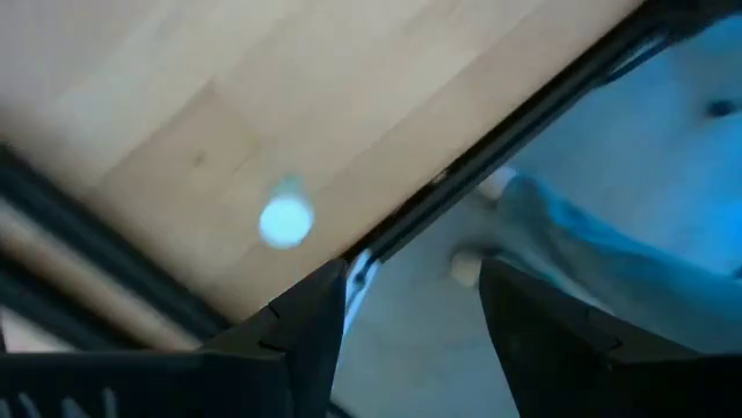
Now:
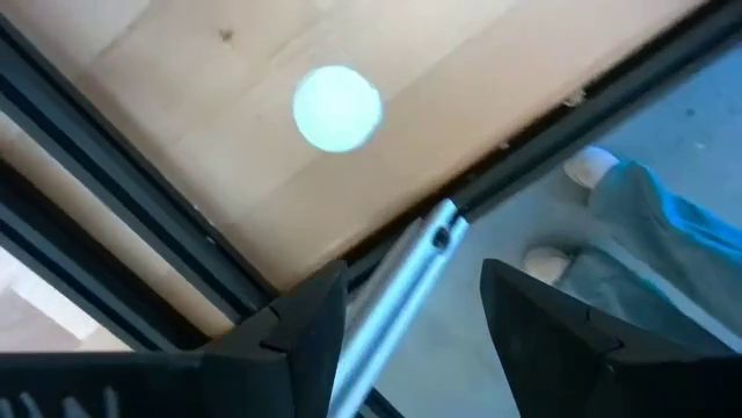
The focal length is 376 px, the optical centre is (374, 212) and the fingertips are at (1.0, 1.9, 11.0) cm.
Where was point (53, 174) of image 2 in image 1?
[59, 263]
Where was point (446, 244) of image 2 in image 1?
[363, 282]
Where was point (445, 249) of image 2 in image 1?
[364, 285]
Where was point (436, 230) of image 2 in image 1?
[355, 274]
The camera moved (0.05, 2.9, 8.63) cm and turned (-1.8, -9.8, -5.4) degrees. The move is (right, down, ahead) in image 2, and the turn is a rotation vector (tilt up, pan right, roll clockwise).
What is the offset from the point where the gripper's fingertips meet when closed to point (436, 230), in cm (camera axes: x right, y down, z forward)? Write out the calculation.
Same point in image 1: (355, 274)
Lens distortion: small
With the camera's turn undone = (355, 274) rotated by (1.8, 9.8, 5.4) degrees = (414, 263)
Disparity in y = 263 - 230 = 33 px
Pixels from centre = 263 - 212 = 51 px
Depth = (focal length × move down - pixels from centre × move ahead) / disparity = (376 × 2.9 - 51 × 8.63) / 33 = (1090.4 - 440.13) / 33 = 650.27 / 33 = 19.7 cm
Right of the camera = (x - centre x) × depth / focal length = (436 - 374) × 19.7 / 376 = 3.2 cm
Down from the camera = (y - centre y) × depth / focal length = (230 - 212) × 19.7 / 376 = 0.9 cm
Offset = (right, down, depth) - fingertips = (3.2, 0.9, 19.7) - (1.0, 1.9, 11.0) = (2.2, -1.0, 8.7) cm
Would closing now pinch that exact spot? no
